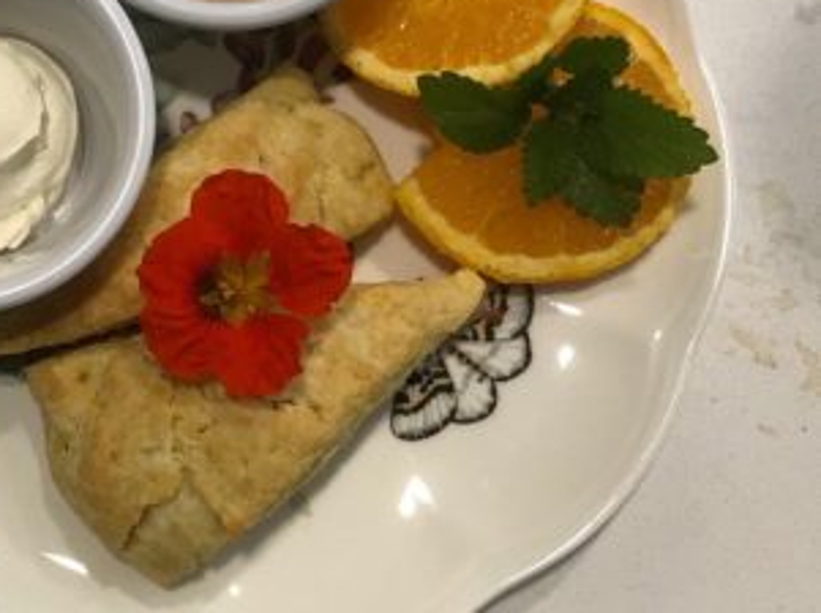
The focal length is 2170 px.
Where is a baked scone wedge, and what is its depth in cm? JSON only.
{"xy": [214, 439], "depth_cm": 47.5}
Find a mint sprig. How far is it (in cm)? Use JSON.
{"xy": [574, 129], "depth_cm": 47.5}
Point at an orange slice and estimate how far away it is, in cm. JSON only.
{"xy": [549, 227], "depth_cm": 48.6}
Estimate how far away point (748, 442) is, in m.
0.510
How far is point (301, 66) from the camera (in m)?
0.505
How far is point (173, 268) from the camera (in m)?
0.462
